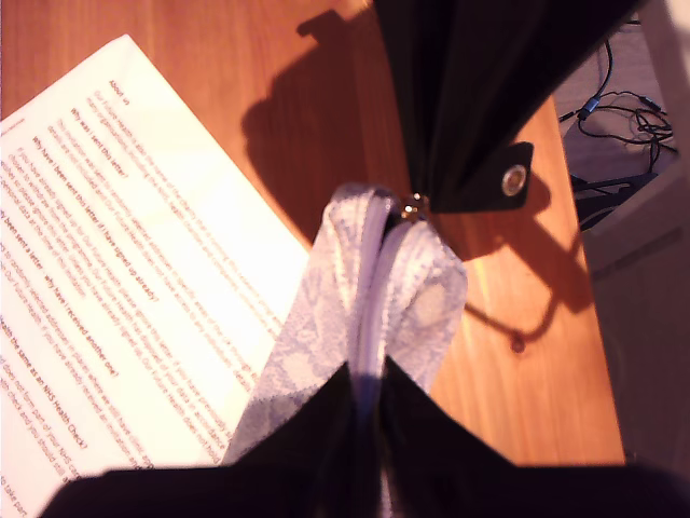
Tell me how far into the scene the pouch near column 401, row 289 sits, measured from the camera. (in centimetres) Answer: 12.7
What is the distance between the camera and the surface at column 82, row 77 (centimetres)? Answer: 22.2
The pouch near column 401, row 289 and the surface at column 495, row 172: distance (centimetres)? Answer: 4.3
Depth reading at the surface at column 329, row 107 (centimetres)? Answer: 21.8
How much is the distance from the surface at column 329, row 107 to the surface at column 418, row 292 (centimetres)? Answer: 11.7
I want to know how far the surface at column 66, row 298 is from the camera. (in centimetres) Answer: 20.5
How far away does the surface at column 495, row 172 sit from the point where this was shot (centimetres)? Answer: 13.6
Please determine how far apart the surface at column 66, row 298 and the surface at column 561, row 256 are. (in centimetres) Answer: 20.8
